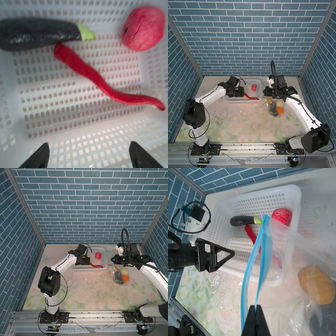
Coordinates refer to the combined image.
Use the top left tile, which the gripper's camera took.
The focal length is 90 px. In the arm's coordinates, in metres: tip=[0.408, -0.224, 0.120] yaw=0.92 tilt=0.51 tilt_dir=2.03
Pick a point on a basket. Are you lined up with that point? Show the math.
Basket: at (104, 130)
Where the gripper would land: (75, 116)
Gap right in the picture ≈ 0.059 m
Gap up in the picture ≈ -0.031 m
Picture right, in the arm's axes = (cos(yaw), sin(yaw)) = (cos(0.92), sin(0.92)) = (0.606, 0.796)
Picture up, in the arm's axes = (-sin(yaw), cos(yaw)) = (-0.796, 0.606)
Move = gap right · picture right + gap up · picture up = 0.059 · (0.606, 0.796) + (-0.031) · (-0.796, 0.606) = (0.060, 0.028) m
New position = tip + move = (0.408, -0.224) + (0.060, 0.028) = (0.468, -0.196) m
Distance to move = √(0.060² + 0.028²) = 0.066 m
Lined up (within 0.02 m)? 0.066 ≥ 0.02, so no
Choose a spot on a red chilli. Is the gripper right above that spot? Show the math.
Red chilli: at (89, 72)
Where the gripper would land: (75, 116)
Gap right in the picture ≈ 0.023 m
Gap up in the picture ≈ 0.083 m
Picture right, in the arm's axes = (cos(yaw), sin(yaw)) = (cos(0.92), sin(0.92)) = (0.606, 0.796)
Picture up, in the arm's axes = (-sin(yaw), cos(yaw)) = (-0.796, 0.606)
Move = gap right · picture right + gap up · picture up = 0.023 · (0.606, 0.796) + 0.083 · (-0.796, 0.606) = (-0.052, 0.069) m
New position = tip + move = (0.408, -0.224) + (-0.052, 0.069) = (0.356, -0.155) m
Distance to move = √((-0.052)² + 0.069²) = 0.086 m
Lined up (within 0.02 m)? 0.086 ≥ 0.02, so no
